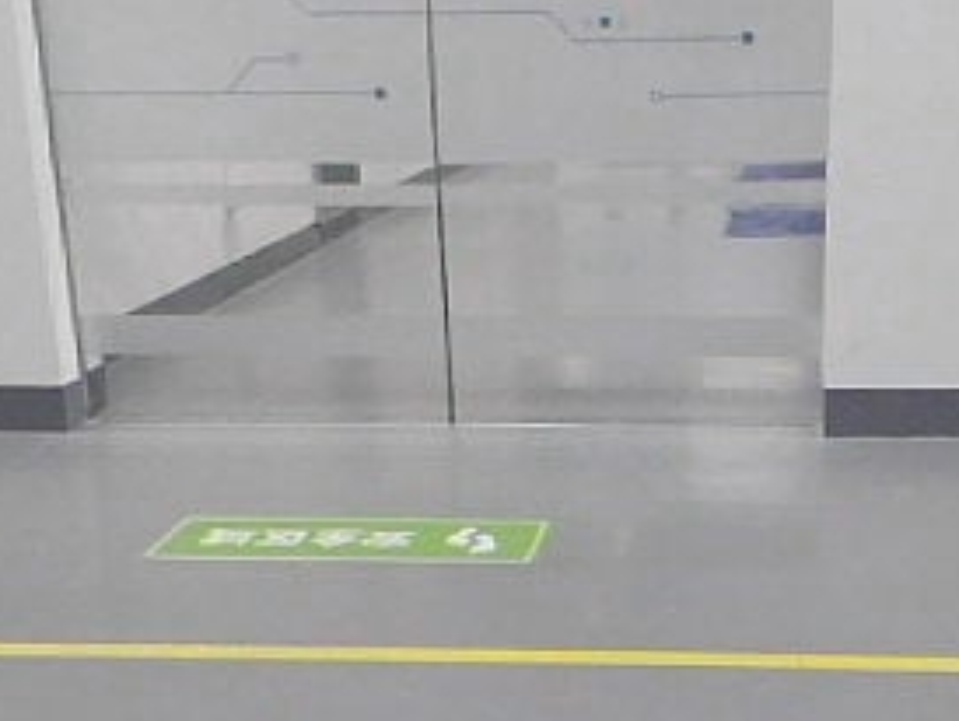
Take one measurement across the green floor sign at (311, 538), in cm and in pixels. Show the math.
Actual size ≈ 76.0 cm
Edges: (166, 537), (540, 541)
Size in pixels = √((540 − 166)² + (541 − 537)²) = 374 px
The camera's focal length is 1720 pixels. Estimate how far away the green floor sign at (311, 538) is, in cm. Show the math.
Depth = focal length × actual size ÷ size in pixels = 1720 × 76.0 ÷ 374 = 349.5 cm
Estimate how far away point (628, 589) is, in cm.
309.5
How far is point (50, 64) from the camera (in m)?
4.158
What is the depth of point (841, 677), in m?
2.688
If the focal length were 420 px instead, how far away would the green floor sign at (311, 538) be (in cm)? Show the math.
Depth = focal length × actual size ÷ size in pixels = 420 × 76.0 ÷ 374 = 85.3 cm
